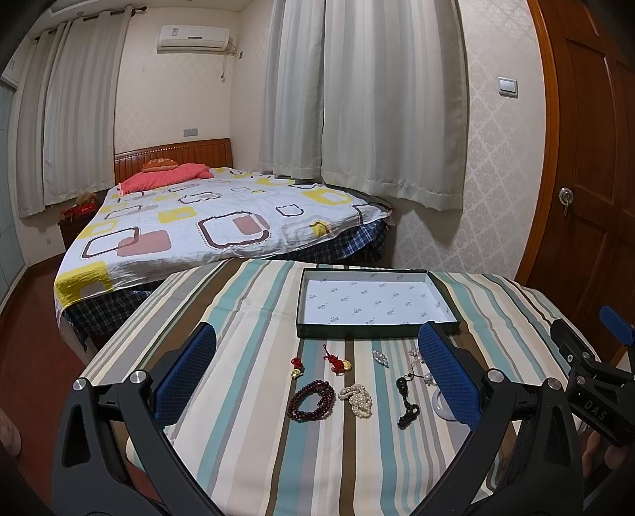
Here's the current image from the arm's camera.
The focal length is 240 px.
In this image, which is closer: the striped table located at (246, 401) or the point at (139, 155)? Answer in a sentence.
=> The striped table located at (246, 401) is closer to the camera.
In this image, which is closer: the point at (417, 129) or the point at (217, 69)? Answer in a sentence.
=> The point at (417, 129) is closer to the camera.
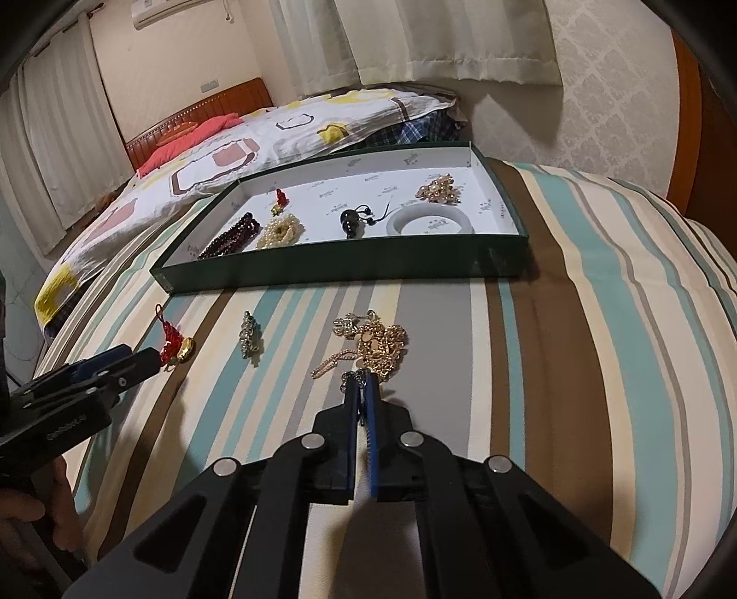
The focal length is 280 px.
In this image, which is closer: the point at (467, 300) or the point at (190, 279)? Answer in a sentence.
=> The point at (467, 300) is closer to the camera.
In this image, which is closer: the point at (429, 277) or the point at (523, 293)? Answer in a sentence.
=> The point at (523, 293) is closer to the camera.
